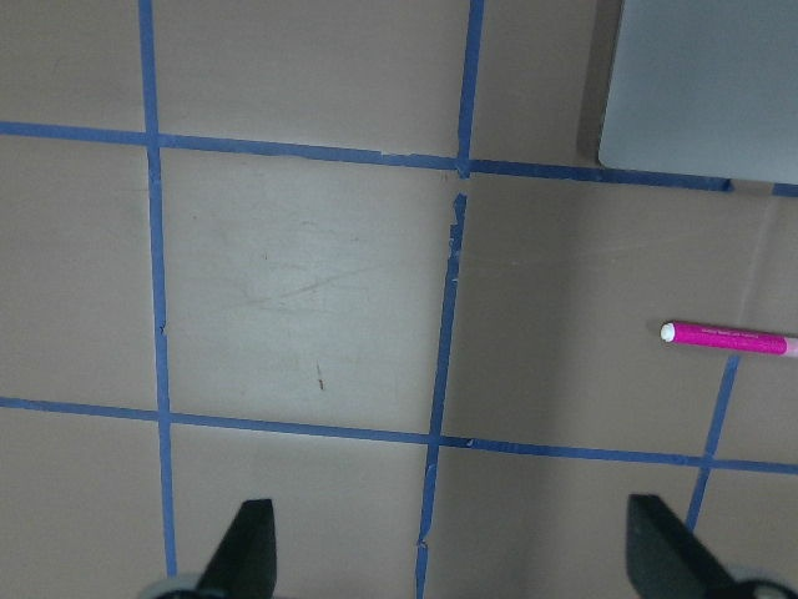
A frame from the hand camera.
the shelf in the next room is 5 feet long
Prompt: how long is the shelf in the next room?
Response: 5 feet

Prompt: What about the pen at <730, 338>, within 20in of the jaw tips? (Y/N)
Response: Y

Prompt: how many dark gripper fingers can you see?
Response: there are two dark gripper fingers.

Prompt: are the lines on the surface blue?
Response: yes, they're blue

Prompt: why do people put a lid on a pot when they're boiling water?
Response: a lid keeps the heat in, so the water boils faster.

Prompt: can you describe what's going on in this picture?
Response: it's a view looking down at a pale grey-beige surface marked with a grid of blue lines. a pink marker with white ends lies near the right edge, and part of a flat grey object with a rounded corner shows at the top right. two dark gripper fingers poke in at the bottom.

